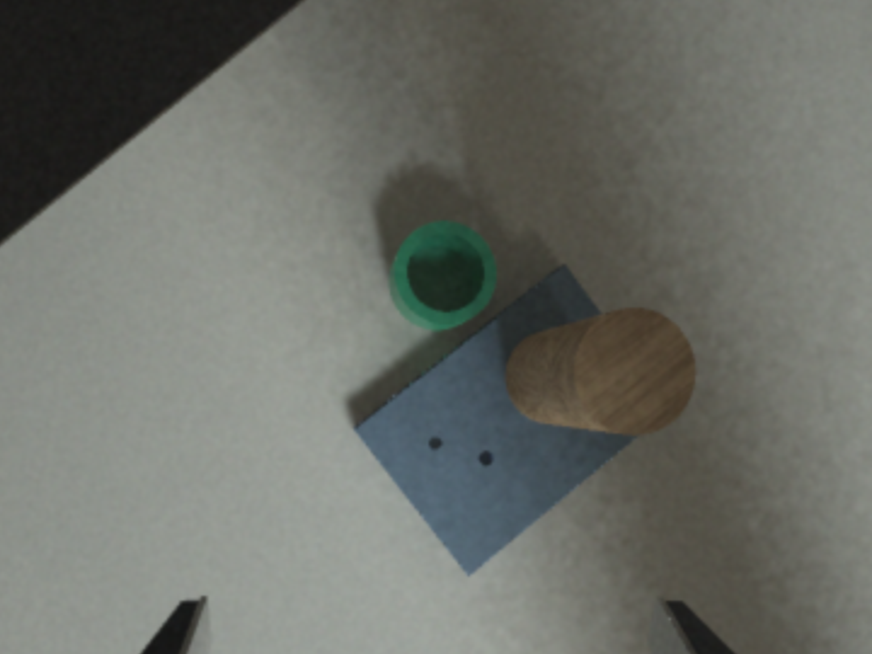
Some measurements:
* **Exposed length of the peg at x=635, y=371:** 2.4in
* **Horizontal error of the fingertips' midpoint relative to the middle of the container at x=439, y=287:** 2.9in
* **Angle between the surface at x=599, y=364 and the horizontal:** 0°
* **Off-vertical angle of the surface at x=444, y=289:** 90°
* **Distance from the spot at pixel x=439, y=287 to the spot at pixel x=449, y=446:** 2.1in
